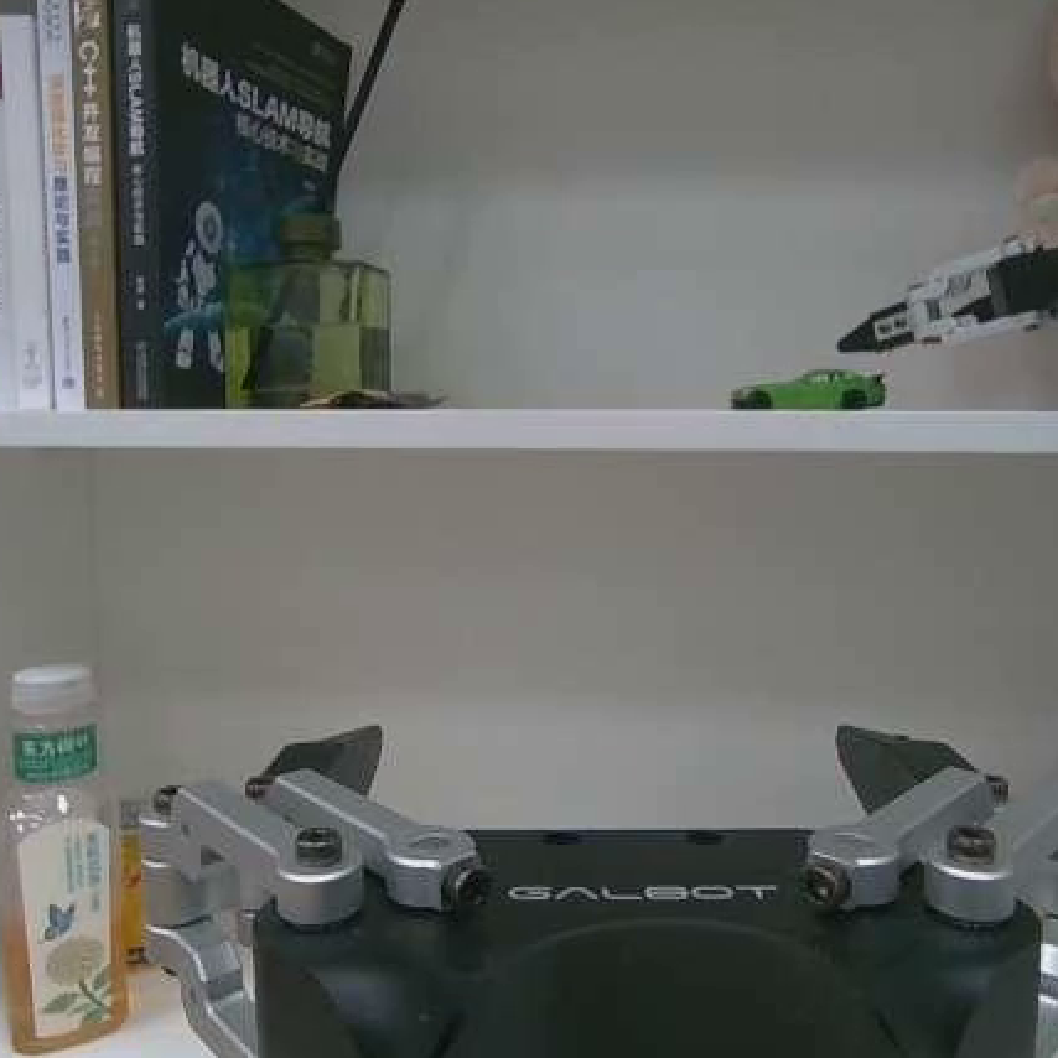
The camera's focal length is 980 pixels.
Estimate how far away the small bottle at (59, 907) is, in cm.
53.8
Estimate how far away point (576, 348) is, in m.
0.681
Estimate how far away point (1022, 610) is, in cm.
66.5
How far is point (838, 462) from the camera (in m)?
0.670
